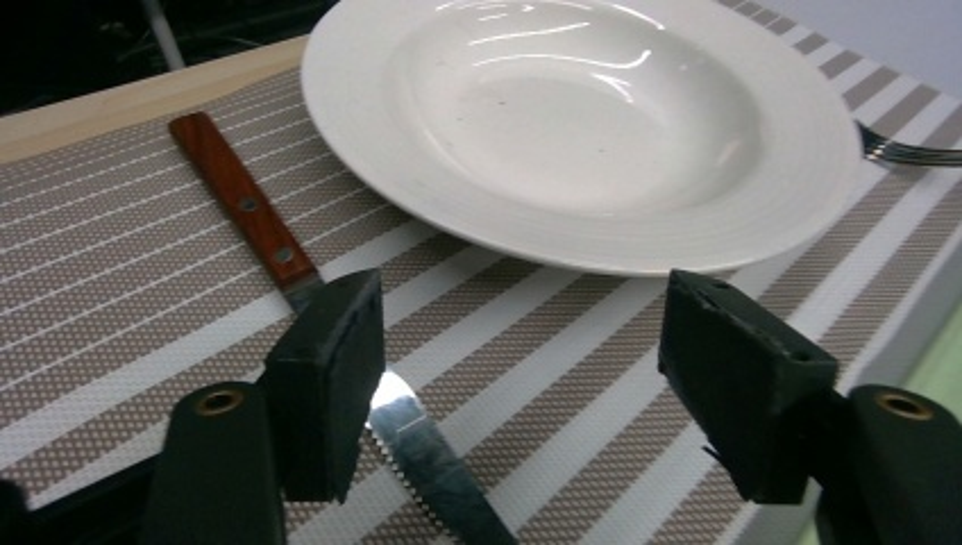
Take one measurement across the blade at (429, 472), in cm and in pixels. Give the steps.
Actual size: about 1.4 cm
Opposite edges: (408, 488), (454, 455)
Size in the image = sqrt((454 - 408)^2 + (488 - 455)^2) = 57 px
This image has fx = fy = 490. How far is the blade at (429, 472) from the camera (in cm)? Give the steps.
Depth = focal length * actual size / size in the image = 490 * 1.4 / 57 = 12.0 cm
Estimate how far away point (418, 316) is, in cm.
15.7
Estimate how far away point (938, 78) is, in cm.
29.2
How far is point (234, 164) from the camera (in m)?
0.180
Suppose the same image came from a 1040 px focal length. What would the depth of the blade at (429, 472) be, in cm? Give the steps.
Depth = focal length * actual size / size in the image = 1040 * 1.4 / 57 = 25.5 cm
